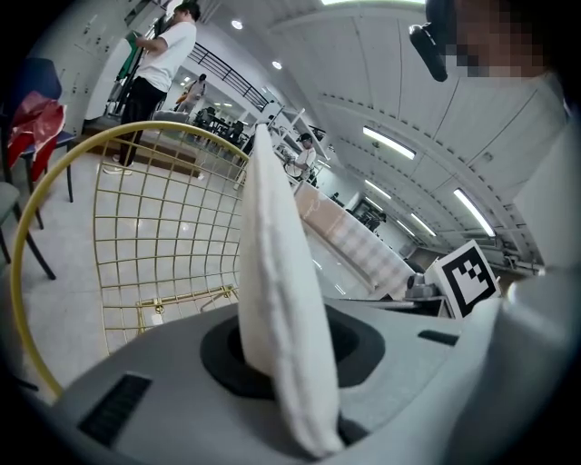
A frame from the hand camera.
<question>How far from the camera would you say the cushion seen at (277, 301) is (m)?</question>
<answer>0.06 m.</answer>
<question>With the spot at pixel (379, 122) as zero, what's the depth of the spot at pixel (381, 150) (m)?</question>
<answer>1.09 m.</answer>
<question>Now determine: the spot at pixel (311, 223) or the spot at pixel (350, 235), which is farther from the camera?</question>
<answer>The spot at pixel (311, 223).</answer>
